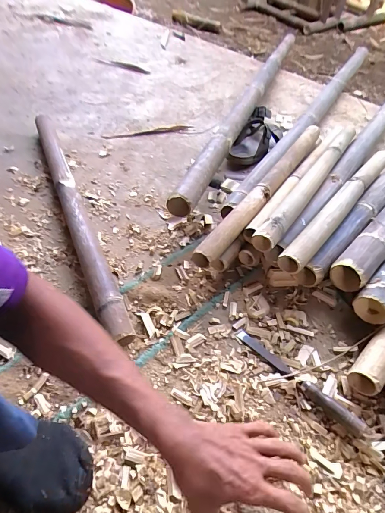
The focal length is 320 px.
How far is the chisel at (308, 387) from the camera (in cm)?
56.7
